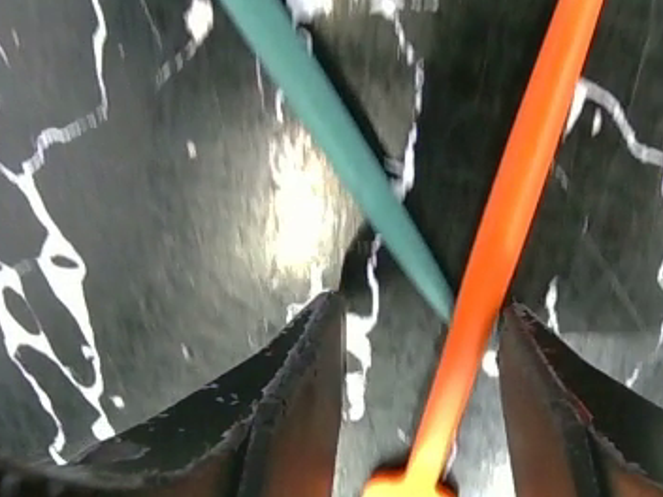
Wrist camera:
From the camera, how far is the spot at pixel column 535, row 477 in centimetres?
About 9.7 cm.
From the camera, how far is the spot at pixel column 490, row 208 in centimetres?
About 13.5 cm.
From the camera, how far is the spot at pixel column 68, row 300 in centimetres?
About 17.6 cm.
